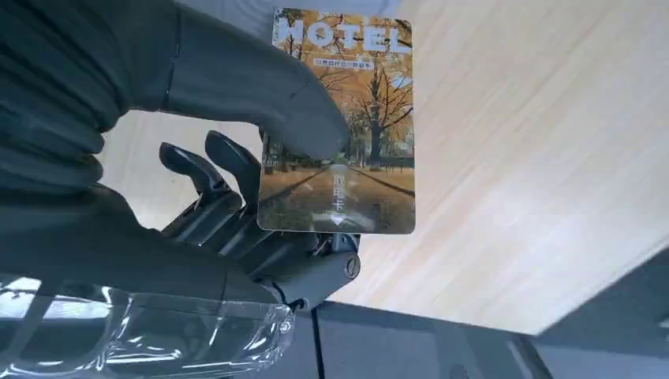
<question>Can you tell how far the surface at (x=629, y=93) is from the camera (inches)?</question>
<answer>~8.7 inches.</answer>
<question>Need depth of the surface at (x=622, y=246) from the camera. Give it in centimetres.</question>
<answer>~34.1 centimetres.</answer>
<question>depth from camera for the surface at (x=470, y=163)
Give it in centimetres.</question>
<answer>~23.7 centimetres.</answer>
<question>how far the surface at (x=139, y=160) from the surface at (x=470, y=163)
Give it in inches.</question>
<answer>~8.3 inches.</answer>
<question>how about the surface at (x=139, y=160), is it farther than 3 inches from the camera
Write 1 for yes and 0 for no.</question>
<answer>1</answer>
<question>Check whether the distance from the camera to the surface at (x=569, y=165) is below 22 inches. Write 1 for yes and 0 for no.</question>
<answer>1</answer>
